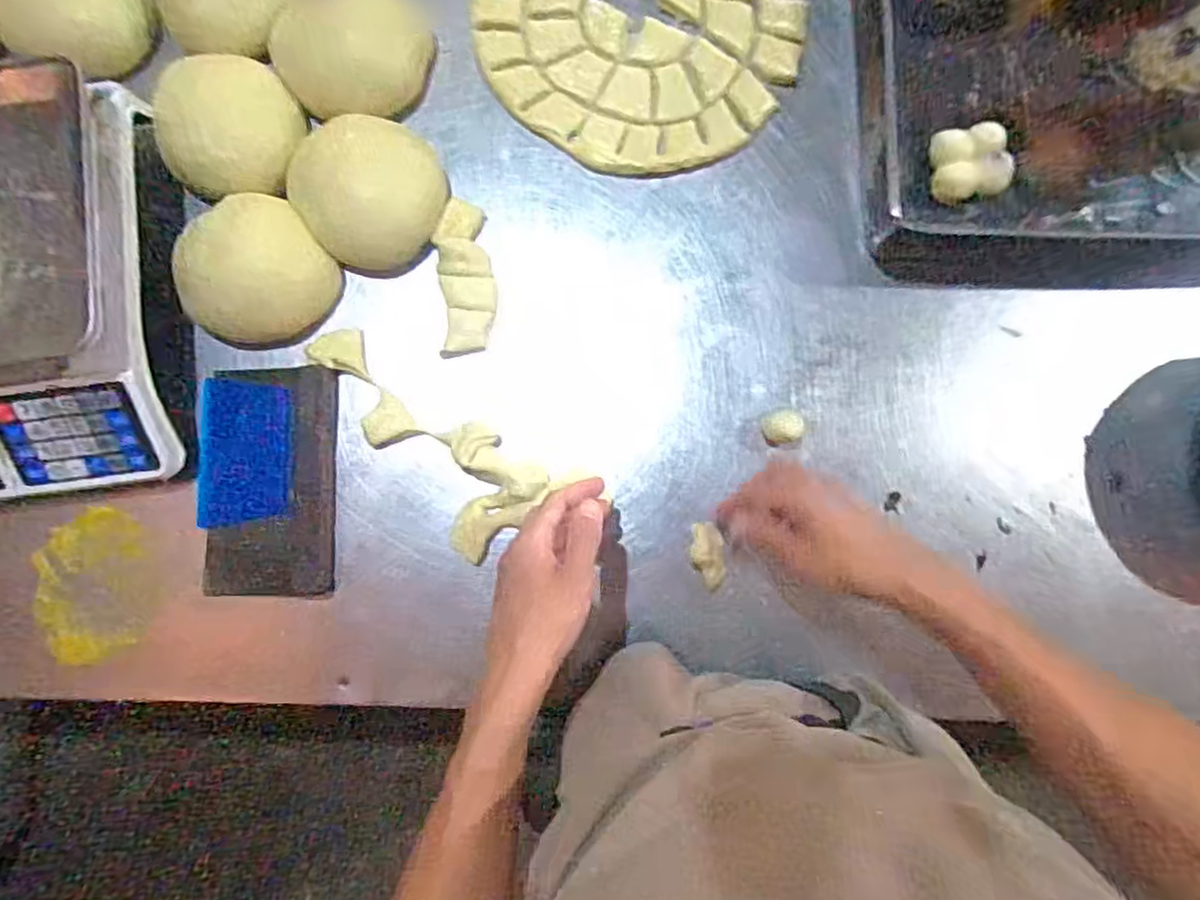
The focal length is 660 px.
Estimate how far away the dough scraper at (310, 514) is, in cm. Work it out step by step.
Edge pixels: (273, 369), (269, 596)
Actual span ≈ 20.2 cm
Span in pixels = √((273 - 269)² + (596 - 369)²) = 227 px
Distance = focal length · actual span / span in pixels = 660 · 20.2 / 227 = 58.7 cm
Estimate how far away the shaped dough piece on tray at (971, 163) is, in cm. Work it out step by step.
Edge pixels: (929, 163), (1015, 163)
Actual span ≈ 7.6 cm
Span in pixels = 1015 - 929 = 86 px
Distance = focal length · actual span / span in pixels = 660 · 7.6 / 86 = 58.3 cm
